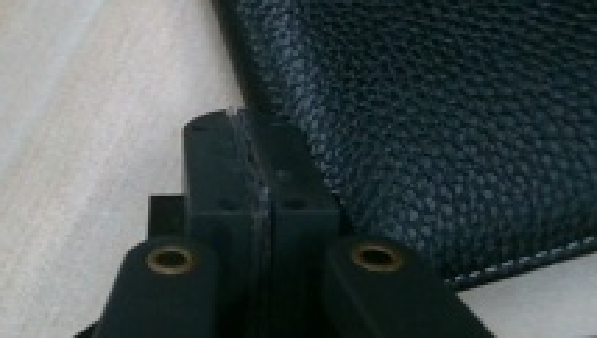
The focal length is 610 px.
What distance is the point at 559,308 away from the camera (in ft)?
0.393

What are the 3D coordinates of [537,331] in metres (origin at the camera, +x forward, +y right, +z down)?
(0.118, 0.041, 0.028)

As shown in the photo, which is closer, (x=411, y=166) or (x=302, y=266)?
(x=302, y=266)

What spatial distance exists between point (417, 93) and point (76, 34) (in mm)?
70

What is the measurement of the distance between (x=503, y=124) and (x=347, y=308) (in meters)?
0.059

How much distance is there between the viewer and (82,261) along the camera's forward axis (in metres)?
0.109

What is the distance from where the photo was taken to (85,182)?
0.370ft

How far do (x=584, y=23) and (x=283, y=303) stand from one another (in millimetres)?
81

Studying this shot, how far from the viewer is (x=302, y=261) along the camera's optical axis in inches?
2.96

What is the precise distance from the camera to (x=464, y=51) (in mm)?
114

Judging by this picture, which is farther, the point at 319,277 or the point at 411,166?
the point at 411,166

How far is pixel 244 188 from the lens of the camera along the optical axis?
0.076 meters

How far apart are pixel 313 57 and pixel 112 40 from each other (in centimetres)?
4.4

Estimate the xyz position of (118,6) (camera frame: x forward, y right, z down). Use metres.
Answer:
(0.125, -0.039, -0.035)

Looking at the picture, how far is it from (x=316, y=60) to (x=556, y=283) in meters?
0.059

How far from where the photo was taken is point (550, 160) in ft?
0.362

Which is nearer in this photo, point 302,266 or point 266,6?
point 302,266

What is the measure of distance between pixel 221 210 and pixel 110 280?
0.154ft

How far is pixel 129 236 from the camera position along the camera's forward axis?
0.111 m

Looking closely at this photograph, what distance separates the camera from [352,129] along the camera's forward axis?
0.352ft

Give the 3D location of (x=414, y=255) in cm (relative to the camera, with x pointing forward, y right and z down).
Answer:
(7.2, 1.2, 0.9)
